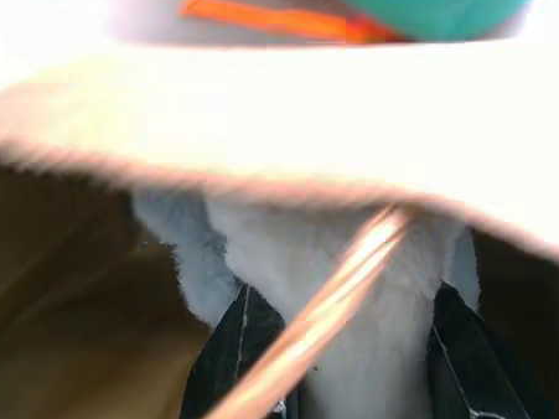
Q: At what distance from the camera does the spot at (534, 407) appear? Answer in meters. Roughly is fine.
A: ~0.06 meters
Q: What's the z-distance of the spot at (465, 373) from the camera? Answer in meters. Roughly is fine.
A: ~0.06 meters
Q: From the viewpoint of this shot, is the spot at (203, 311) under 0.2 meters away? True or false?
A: True
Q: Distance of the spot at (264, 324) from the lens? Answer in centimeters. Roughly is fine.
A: ~7 centimeters
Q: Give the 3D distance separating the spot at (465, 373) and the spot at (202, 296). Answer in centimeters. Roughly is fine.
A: ~5 centimeters
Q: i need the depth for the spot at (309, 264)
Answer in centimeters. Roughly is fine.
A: ~7 centimeters
